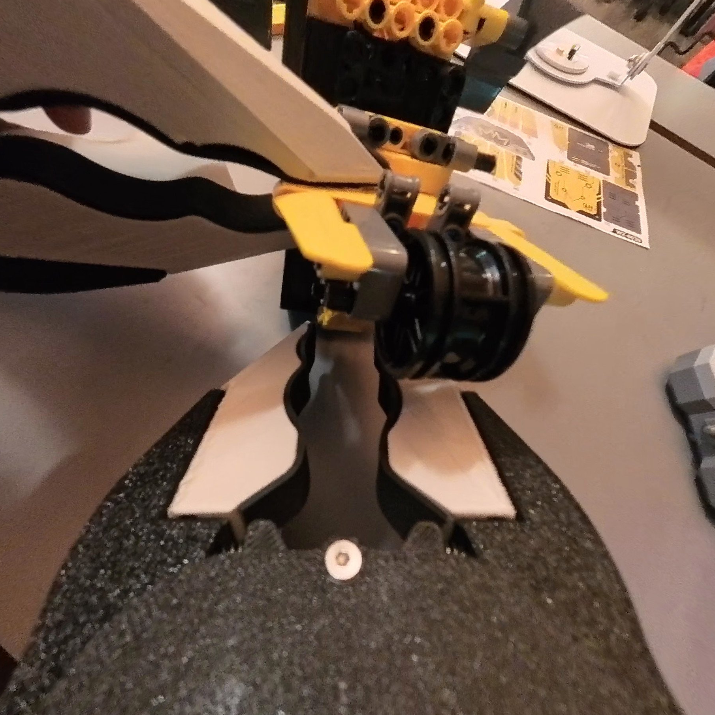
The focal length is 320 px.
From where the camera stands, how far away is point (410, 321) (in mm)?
62

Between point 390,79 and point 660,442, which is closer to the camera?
point 390,79

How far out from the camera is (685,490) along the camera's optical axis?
7.39 inches

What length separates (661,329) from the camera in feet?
0.762

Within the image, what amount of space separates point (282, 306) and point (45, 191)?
0.093m

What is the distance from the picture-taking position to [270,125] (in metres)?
0.068

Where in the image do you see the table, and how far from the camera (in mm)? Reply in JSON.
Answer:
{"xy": [94, 367], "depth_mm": 148}

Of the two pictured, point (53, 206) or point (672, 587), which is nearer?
point (53, 206)

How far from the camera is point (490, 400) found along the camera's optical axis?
185mm

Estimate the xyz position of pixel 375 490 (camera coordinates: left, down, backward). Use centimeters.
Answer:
(-0.9, 6.4, -15.4)

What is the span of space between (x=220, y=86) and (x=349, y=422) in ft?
0.445

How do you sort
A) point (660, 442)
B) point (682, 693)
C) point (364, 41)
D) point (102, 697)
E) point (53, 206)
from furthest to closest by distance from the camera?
point (660, 442)
point (682, 693)
point (364, 41)
point (53, 206)
point (102, 697)

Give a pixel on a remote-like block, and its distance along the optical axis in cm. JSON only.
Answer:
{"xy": [701, 421], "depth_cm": 19.1}

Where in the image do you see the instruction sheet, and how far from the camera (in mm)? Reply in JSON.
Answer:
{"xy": [566, 170], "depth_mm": 282}

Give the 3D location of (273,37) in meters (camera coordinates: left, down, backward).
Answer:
(0.072, -0.272, -0.269)

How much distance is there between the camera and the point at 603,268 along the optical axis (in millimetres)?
245

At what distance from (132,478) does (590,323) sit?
0.263 meters

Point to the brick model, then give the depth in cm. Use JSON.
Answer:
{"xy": [385, 240], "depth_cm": 6.0}

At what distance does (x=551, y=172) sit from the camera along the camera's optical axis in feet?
0.908

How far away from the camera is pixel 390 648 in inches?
1.69

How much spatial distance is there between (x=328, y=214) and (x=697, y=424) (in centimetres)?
25.1
